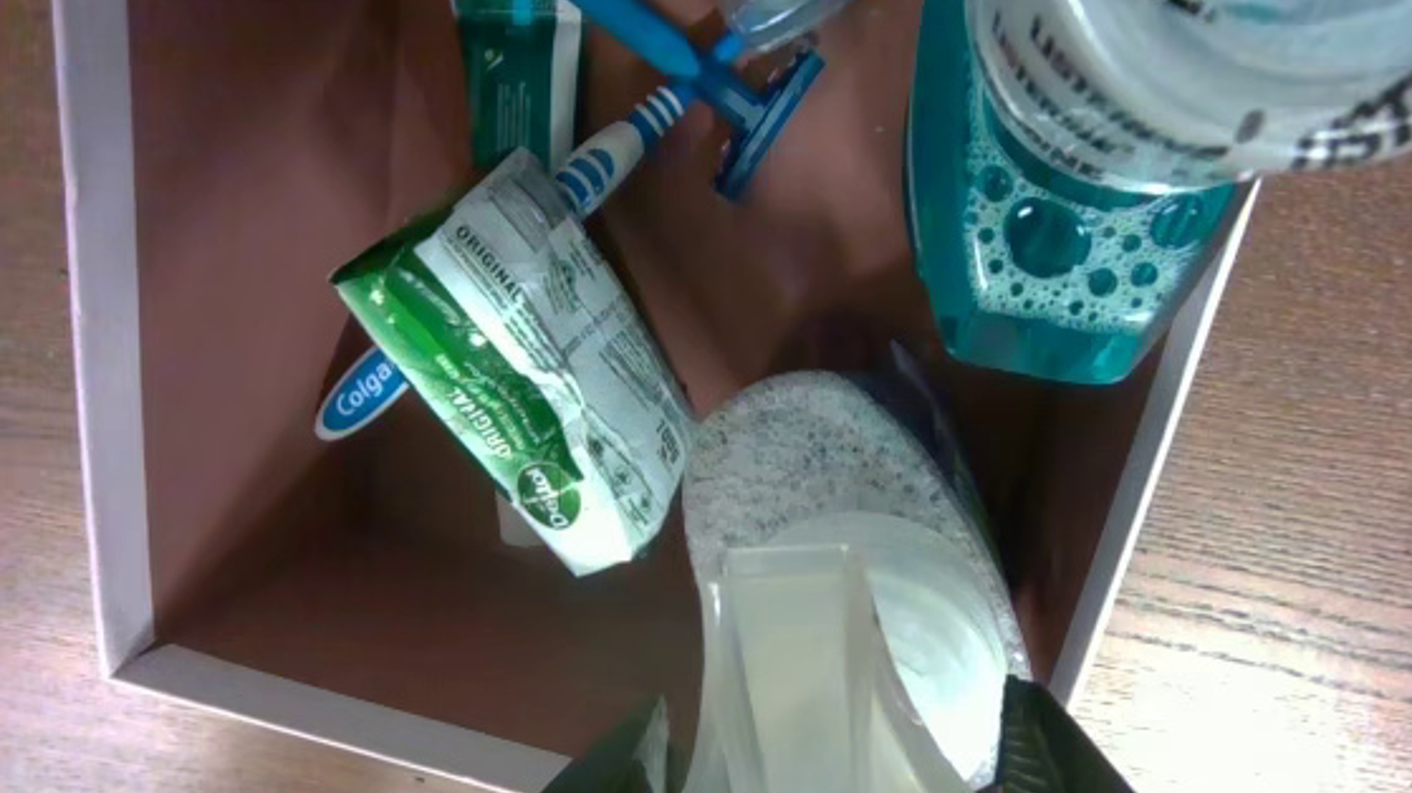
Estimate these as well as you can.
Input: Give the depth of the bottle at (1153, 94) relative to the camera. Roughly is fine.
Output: About 2 in.
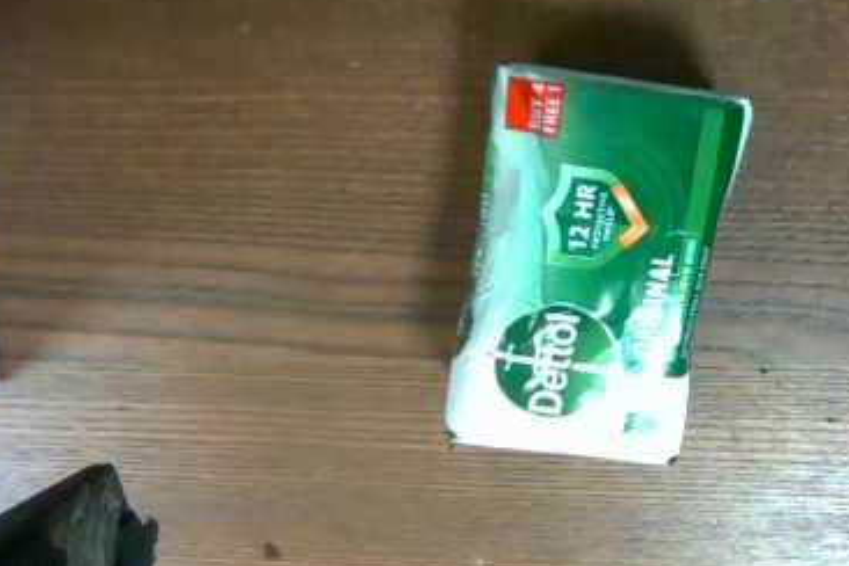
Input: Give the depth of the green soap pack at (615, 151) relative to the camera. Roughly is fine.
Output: About 6 in.
